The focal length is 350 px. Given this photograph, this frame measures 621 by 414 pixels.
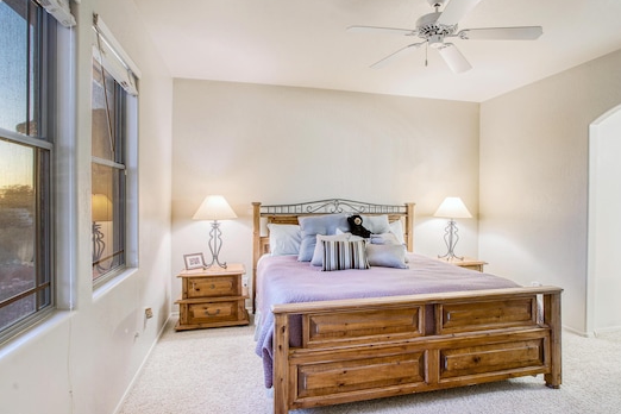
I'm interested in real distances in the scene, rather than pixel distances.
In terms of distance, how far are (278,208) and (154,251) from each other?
154 cm

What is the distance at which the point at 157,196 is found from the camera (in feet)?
11.5

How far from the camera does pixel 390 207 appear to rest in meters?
4.62

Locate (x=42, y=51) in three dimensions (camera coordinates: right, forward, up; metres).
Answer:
(-1.15, 1.63, 0.67)

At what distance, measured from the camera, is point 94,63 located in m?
2.14

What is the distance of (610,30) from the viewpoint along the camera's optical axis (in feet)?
9.06

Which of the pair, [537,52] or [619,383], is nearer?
[619,383]

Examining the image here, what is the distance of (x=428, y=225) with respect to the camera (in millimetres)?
4770

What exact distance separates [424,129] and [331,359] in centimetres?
364

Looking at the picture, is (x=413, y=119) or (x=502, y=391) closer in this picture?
(x=502, y=391)

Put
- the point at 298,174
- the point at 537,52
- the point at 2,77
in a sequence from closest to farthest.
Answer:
the point at 2,77
the point at 537,52
the point at 298,174

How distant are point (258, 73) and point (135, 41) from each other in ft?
4.77

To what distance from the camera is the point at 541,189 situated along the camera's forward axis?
3870 mm

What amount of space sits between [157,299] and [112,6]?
2.42m

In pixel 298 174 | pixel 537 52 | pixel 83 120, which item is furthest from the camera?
pixel 298 174

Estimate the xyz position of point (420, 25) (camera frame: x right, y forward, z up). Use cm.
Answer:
(74, 237, 121)

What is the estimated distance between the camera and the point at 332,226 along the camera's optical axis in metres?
3.81

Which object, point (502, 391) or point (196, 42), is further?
point (196, 42)

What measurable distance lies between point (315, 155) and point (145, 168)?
2.06 m

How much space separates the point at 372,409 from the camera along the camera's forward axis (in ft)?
7.12

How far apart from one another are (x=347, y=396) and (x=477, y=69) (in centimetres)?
347

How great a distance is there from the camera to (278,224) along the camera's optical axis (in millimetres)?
4181

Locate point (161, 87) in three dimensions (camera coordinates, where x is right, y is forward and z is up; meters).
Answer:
(-1.46, 3.64, 1.17)
